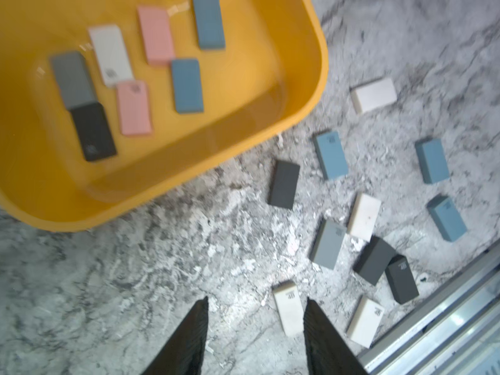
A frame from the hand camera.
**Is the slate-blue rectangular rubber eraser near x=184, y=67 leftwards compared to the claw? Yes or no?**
yes

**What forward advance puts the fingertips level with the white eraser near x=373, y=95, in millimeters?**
177 mm

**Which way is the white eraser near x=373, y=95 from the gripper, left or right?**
right

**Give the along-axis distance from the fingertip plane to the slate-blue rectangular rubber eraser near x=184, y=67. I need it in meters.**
0.156 m

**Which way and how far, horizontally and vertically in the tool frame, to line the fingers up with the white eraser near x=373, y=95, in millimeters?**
128 mm to the right, then 73 mm up

